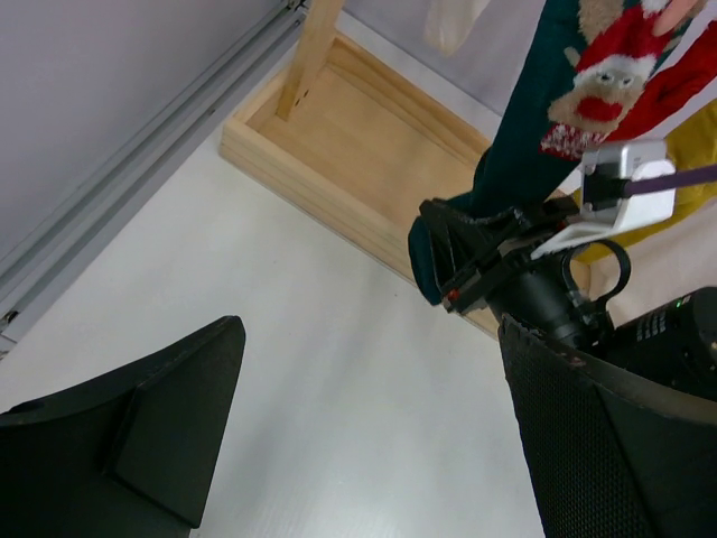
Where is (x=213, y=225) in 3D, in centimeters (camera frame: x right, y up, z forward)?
(-15.3, 4.4, 44.4)

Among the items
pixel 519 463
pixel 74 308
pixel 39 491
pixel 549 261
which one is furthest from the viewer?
pixel 519 463

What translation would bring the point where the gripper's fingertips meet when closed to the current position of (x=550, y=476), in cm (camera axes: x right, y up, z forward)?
(4.5, -3.2, -4.3)

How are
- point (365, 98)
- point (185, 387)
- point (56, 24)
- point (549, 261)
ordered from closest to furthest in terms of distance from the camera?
point (185, 387) → point (549, 261) → point (56, 24) → point (365, 98)

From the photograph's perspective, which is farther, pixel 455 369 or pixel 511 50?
pixel 511 50

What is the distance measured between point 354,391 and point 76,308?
0.838ft

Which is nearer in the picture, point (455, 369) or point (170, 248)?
point (170, 248)

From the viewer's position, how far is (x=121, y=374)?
0.309 ft

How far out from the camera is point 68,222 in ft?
1.358

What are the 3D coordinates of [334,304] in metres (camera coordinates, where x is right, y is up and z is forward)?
(-0.031, -0.036, 0.458)

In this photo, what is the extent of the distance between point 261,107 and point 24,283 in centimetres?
27.9

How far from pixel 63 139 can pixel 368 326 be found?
13.06 inches

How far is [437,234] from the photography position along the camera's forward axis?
1.133 feet

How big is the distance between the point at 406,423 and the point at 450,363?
0.087 m

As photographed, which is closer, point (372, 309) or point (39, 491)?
point (39, 491)

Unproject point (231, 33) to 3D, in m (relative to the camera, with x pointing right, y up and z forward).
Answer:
(-0.177, 0.315, 0.577)

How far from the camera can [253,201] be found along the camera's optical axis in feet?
1.553

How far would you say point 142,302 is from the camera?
387 mm

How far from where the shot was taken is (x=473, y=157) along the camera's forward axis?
0.610 m

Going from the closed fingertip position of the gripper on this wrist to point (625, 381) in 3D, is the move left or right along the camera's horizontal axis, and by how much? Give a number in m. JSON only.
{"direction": "right", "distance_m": 0.052}

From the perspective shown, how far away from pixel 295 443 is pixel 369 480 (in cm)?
7.6

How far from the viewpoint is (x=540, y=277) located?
270mm

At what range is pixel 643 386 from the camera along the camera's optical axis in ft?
0.284

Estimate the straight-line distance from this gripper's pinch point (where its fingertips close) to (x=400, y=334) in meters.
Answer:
0.329

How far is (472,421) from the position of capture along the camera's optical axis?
0.461 m

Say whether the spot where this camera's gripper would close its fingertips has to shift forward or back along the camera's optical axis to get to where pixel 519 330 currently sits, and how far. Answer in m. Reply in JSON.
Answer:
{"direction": "back", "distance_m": 0.020}

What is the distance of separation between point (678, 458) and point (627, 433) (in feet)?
0.040
